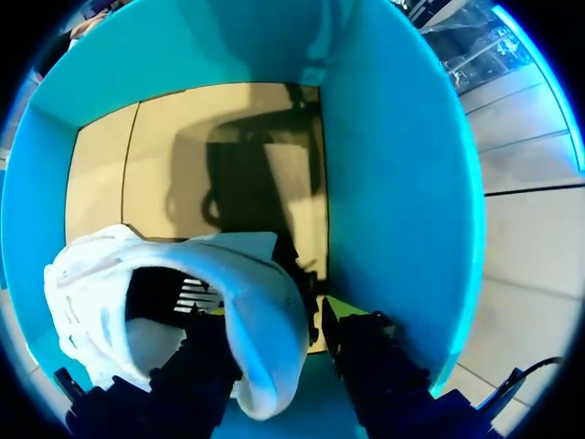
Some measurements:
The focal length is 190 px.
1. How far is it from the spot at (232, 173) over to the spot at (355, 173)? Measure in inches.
Around 4.0 in.
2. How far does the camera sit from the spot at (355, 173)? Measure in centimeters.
I'd estimate 11.8 cm.
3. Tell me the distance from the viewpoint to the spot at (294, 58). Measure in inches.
About 5.0 in from the camera.
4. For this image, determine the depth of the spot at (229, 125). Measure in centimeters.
16.0 cm.
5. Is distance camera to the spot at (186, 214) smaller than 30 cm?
Yes
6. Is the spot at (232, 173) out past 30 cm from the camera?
No
